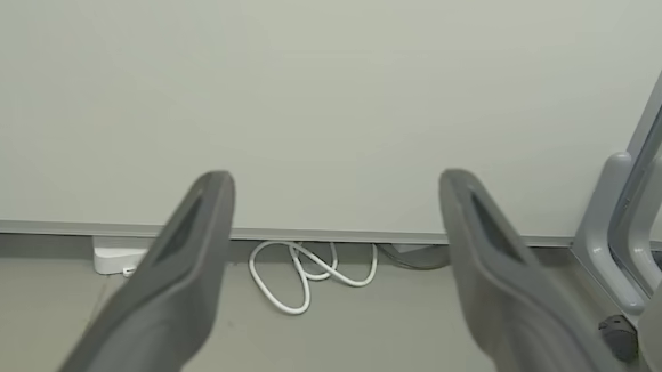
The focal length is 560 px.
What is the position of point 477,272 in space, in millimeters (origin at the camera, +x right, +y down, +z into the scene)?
(20, 12, 76)

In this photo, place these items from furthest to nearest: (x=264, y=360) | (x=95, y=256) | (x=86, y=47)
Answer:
(x=95, y=256) → (x=264, y=360) → (x=86, y=47)

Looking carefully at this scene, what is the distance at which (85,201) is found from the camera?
0.752 meters

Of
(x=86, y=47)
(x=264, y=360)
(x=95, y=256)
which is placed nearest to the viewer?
(x=86, y=47)

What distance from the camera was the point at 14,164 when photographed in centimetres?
71.1

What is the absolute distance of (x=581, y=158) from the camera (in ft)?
2.631

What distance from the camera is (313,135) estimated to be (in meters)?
0.733

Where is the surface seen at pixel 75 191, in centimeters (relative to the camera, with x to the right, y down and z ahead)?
(-33.1, 0.6, 74.2)

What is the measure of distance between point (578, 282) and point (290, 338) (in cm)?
48.0

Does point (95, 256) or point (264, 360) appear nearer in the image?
point (264, 360)

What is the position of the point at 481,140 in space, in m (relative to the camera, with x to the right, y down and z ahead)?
(0.213, -0.063, 0.766)

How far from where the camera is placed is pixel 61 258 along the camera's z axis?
0.816 m

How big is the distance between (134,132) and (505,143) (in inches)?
19.60

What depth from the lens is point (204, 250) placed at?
8.9 cm

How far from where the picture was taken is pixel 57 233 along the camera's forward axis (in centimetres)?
77.5

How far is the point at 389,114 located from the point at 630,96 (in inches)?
13.63

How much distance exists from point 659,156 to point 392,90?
0.439 meters

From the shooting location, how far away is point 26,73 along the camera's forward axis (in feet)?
2.127

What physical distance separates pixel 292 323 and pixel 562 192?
0.446 meters

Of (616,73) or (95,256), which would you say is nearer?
(616,73)

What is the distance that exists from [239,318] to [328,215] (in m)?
0.186

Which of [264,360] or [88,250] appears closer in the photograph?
[264,360]

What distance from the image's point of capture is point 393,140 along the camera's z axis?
0.751 metres
